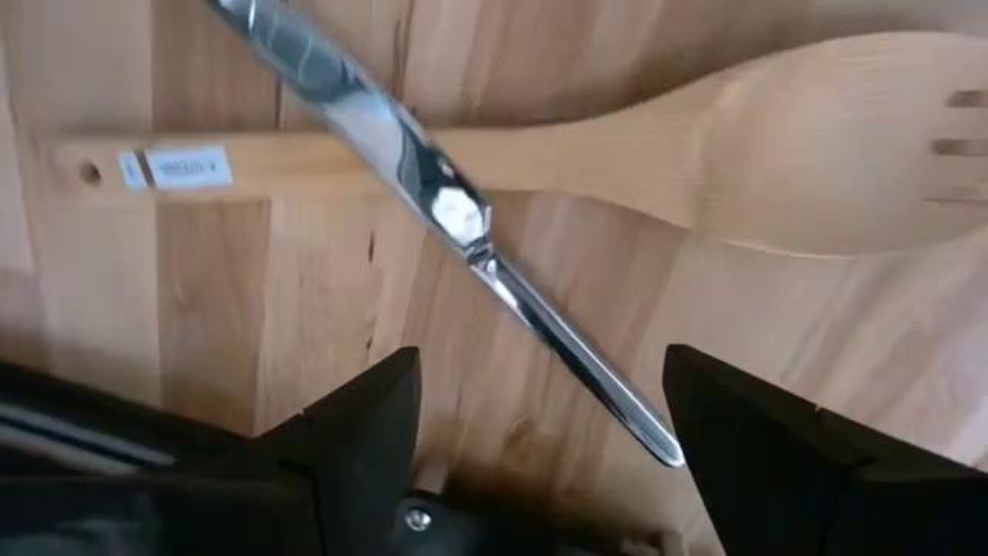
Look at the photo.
<question>how much sideways and how much vertical for the gripper to target the silver knife at [448, 209]
Measure in cm.</question>
<answer>left 3 and up 2</answer>
<question>What left-right shift would put the TCP in line with the slotted wooden spoon at [649, 147]? Measure in cm.</question>
<answer>right 3</answer>
<question>Based on the wrist camera, what up or down move of the end effector aligns it with the slotted wooden spoon at [649, 147]? Measure in cm.</question>
<answer>up 4</answer>
<question>I want to know how far the slotted wooden spoon at [649, 147] is from the camera. Measure in cm. Digits only.</question>
<answer>15</answer>
<question>Distance from the jaw tips to the silver knife at [448, 209] along the approach axis? Measure in cm. Digits only.</question>
<answer>6</answer>
